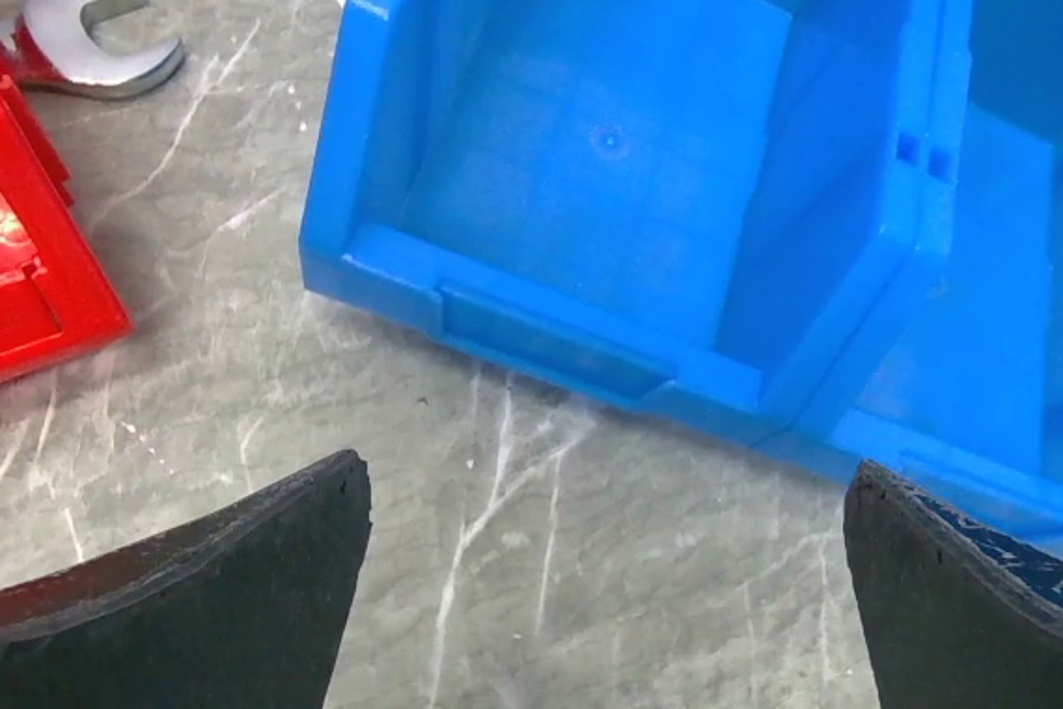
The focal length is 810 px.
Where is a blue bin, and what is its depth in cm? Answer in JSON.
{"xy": [638, 144], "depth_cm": 32.8}
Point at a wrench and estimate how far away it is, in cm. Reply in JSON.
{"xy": [56, 60], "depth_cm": 26.2}
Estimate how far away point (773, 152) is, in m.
0.33
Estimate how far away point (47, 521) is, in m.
0.23
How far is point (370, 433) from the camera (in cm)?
26.2
